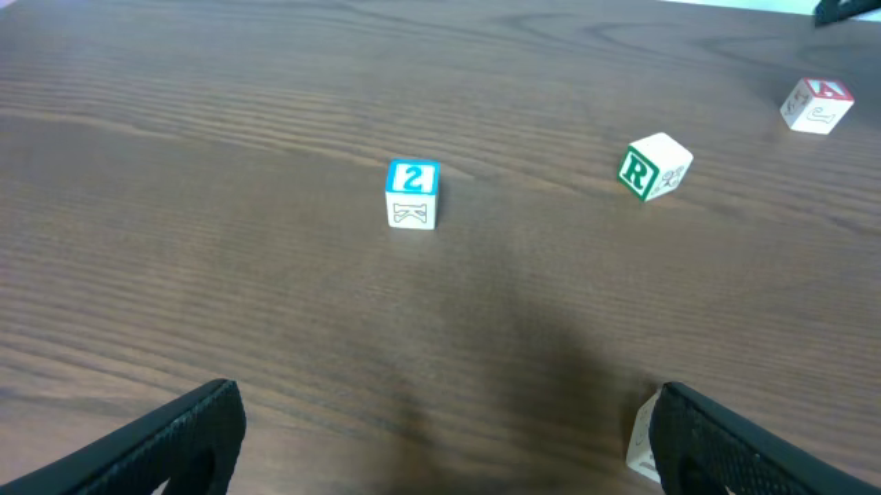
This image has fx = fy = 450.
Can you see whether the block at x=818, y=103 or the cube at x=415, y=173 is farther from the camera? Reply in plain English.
The block is the more distant one.
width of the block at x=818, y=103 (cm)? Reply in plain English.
4.0 centimeters
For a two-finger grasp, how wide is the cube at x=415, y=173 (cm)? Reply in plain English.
Just about 2.9 centimeters.
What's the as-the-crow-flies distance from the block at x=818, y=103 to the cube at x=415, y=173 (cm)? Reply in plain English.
Somewhere around 31.8 centimeters.
